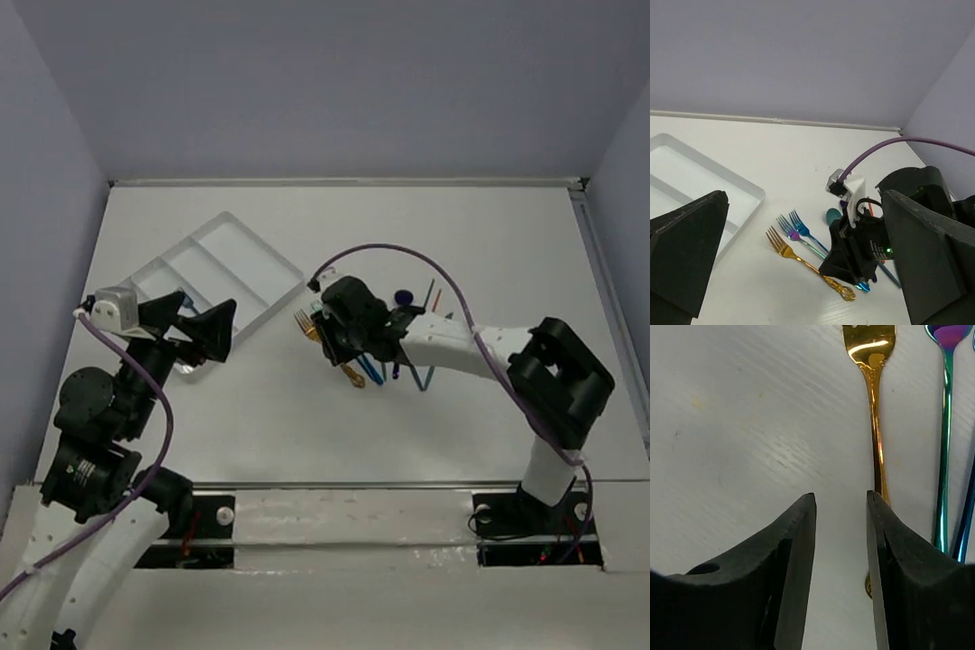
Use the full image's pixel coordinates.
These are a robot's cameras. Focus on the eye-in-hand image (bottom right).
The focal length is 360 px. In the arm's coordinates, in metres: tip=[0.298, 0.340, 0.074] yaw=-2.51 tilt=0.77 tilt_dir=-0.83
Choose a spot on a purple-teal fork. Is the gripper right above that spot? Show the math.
Purple-teal fork: at (947, 343)
Going straight down, the gripper lands at: (853, 480)
Gap right in the picture ≈ 0.049 m
Gap up in the picture ≈ 0.070 m
Picture right, in the arm's axes = (cos(yaw), sin(yaw)) = (cos(-2.51), sin(-2.51)) = (-0.807, -0.590)
Picture up, in the arm's axes = (-sin(yaw), cos(yaw)) = (0.590, -0.807)
Move = gap right × picture right + gap up × picture up = 0.049 × (-0.807, -0.590) + 0.070 × (0.590, -0.807) = (0.002, -0.085) m
Goal = tip + move = (0.298, 0.340) + (0.002, -0.085) = (0.300, 0.255) m
Distance to move = √(0.002² + (-0.085)²) = 0.085 m
Lined up (within 0.02 m)? 0.085 ≥ 0.02, so no
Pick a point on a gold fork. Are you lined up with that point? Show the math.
Gold fork: at (872, 361)
Going straight down, the gripper lands at: (853, 480)
Gap right in the picture ≈ 0.011 m
Gap up in the picture ≈ 0.063 m
Picture right, in the arm's axes = (cos(yaw), sin(yaw)) = (cos(-2.51), sin(-2.51)) = (-0.807, -0.590)
Picture up, in the arm's axes = (-sin(yaw), cos(yaw)) = (0.590, -0.807)
Move = gap right × picture right + gap up × picture up = 0.011 × (-0.807, -0.590) + 0.063 × (0.590, -0.807) = (0.028, -0.057) m
Goal = tip + move = (0.298, 0.340) + (0.028, -0.057) = (0.326, 0.283) m
Distance to move = √(0.028² + (-0.057)²) = 0.064 m
Lined up (within 0.02 m)? 0.064 ≥ 0.02, so no
